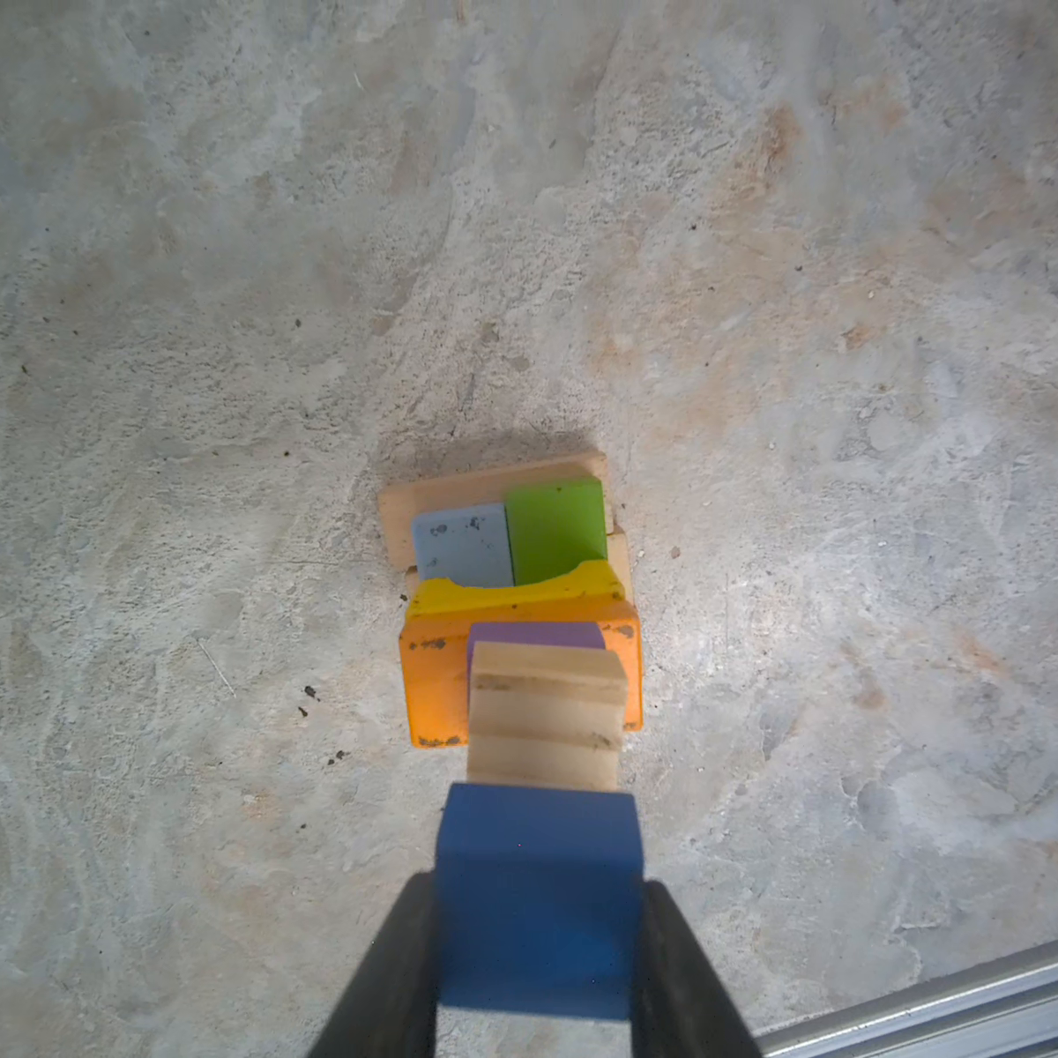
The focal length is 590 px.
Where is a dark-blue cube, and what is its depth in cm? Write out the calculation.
Position in the image: (539, 853)
Endpoints: (437, 895), (641, 908)
Span in the image = √((641 - 437)² + (908 - 895)²) = 204 px
Physical span ≈ 3.0 cm
Depth = focal length × physical span / span in the image = 590 × 3.0 / 204 = 8.7 cm
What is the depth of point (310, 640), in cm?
21.7
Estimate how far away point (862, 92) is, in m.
0.18
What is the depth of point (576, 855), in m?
0.09
